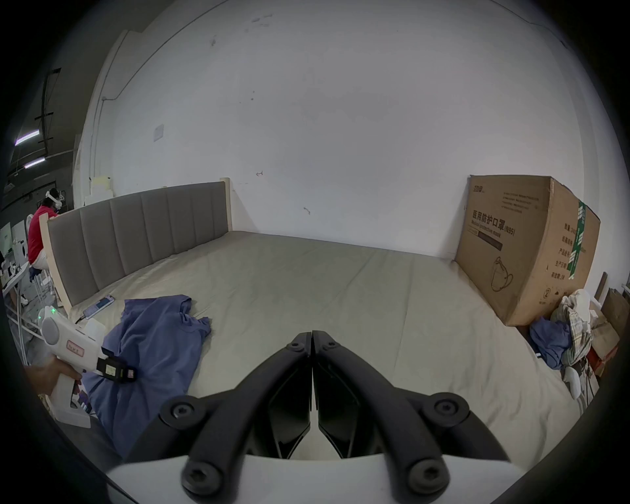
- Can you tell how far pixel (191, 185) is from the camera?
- around 878 millimeters
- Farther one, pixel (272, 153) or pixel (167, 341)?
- pixel (272, 153)
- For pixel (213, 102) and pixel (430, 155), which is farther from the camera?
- pixel (213, 102)
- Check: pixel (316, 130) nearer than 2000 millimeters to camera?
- yep
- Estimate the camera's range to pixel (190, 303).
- around 452 millimeters
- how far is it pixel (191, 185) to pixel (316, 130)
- around 779 millimeters
